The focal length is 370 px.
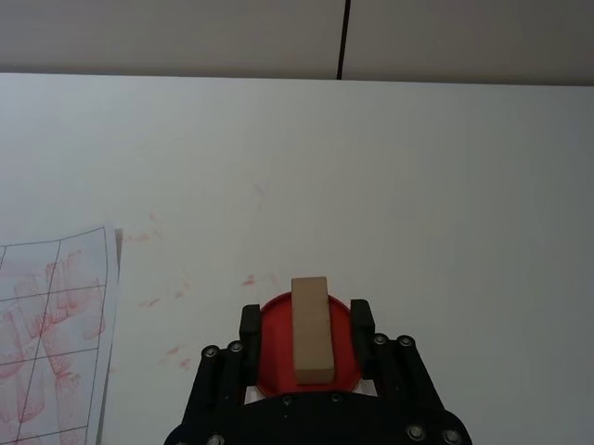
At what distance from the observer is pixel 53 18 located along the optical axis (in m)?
0.338

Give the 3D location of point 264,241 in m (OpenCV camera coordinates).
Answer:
(-0.025, 0.014, 0.260)

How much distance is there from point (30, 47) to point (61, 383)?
0.332m

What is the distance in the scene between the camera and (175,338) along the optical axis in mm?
225

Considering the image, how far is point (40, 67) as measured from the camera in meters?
0.372

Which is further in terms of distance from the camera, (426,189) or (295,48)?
(295,48)

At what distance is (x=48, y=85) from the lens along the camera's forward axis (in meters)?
0.324

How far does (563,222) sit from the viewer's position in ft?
0.920

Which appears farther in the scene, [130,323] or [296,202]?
[296,202]

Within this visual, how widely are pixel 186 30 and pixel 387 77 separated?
20.6 centimetres

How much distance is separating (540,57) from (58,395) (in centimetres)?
49.2

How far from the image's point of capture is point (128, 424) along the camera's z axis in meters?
0.201

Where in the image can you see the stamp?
(312,329)

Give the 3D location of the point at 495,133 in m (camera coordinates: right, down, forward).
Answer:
(0.176, -0.080, 0.324)

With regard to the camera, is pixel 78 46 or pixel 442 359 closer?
pixel 442 359

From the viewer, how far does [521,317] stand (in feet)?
0.797

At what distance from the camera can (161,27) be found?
34.4 cm

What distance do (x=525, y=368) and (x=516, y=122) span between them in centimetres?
22.0
